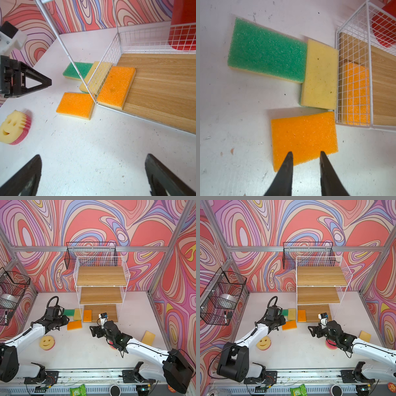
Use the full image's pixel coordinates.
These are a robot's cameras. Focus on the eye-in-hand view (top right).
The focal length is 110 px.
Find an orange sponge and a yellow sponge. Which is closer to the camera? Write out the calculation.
Orange sponge: pixel (303, 137), depth: about 18.0 cm
Yellow sponge: pixel (319, 74), depth: about 20.3 cm
Comparison: 18.0 < 20.3
Closer to the camera: orange sponge
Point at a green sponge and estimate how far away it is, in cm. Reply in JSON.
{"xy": [267, 50], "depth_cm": 17.1}
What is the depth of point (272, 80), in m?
0.190
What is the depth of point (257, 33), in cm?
16.8
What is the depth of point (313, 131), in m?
0.188
